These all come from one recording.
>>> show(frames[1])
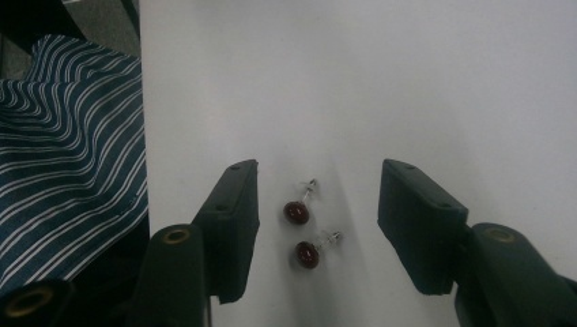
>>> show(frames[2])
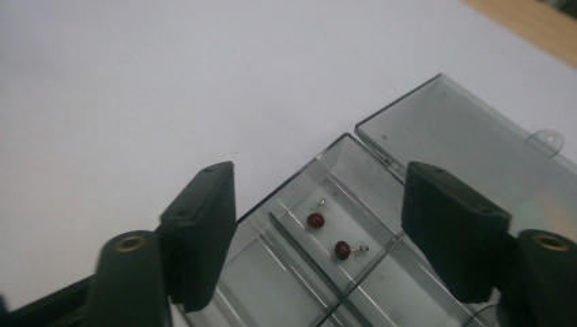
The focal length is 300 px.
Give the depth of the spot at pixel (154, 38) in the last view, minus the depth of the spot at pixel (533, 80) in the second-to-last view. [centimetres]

12.0 cm

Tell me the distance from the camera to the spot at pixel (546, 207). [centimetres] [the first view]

approx. 12.4 cm

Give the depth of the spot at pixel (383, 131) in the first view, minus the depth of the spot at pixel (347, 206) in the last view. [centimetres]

-5.3 cm

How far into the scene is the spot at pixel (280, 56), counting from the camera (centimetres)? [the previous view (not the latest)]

approx. 15.1 cm

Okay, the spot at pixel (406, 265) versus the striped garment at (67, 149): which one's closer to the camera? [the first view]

the spot at pixel (406, 265)

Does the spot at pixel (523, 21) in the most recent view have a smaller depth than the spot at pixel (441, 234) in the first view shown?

no

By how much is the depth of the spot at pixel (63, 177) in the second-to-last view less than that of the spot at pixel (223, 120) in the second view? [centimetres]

4.7 cm

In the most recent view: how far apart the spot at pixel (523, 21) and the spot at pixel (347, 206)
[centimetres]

approx. 24.1 cm

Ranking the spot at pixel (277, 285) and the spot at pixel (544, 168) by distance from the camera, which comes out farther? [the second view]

the spot at pixel (544, 168)

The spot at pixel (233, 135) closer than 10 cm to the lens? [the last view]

no

